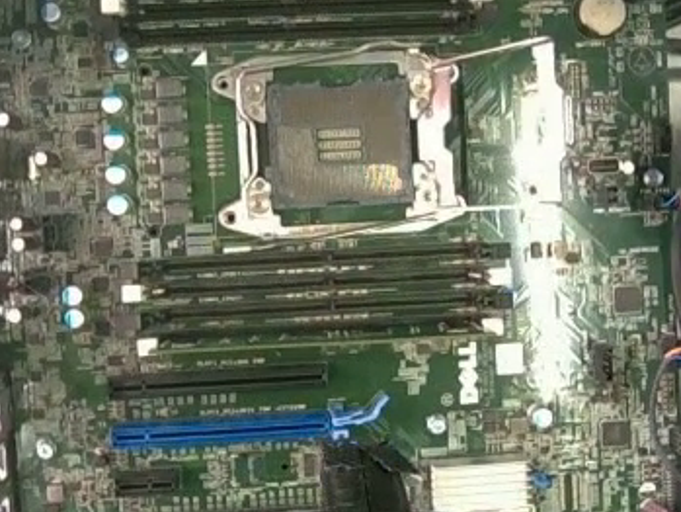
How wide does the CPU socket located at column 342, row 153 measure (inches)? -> 3.3 in.
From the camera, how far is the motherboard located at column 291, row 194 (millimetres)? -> 320 mm.
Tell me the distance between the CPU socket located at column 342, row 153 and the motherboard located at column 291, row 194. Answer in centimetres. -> 2.7 cm.
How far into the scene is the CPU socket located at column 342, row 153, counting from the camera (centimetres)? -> 32.0 cm.
